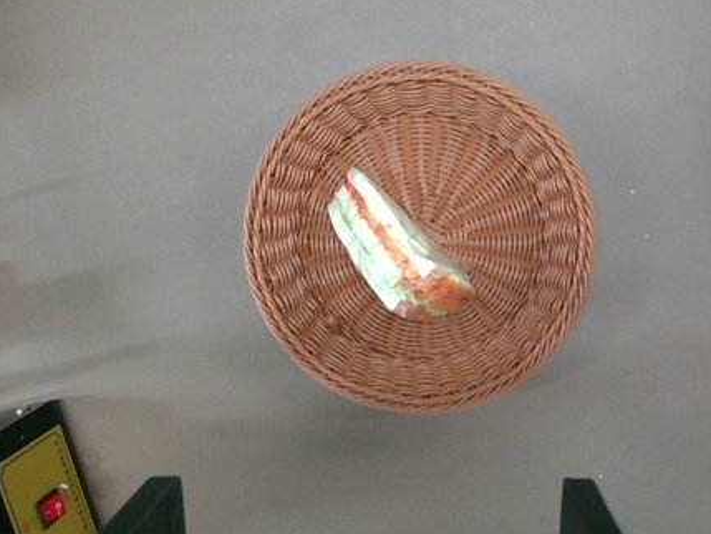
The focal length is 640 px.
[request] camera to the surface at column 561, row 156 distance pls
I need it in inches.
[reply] Around 19.9 inches
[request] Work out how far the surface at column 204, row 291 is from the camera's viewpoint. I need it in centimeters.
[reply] Around 61.6 centimeters
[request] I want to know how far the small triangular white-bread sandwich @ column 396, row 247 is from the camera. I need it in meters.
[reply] Around 0.480 meters
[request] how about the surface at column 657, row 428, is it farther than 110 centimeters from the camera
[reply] No
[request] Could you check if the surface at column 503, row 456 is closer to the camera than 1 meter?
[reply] Yes
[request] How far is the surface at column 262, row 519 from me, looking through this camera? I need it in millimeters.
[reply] Around 641 millimeters
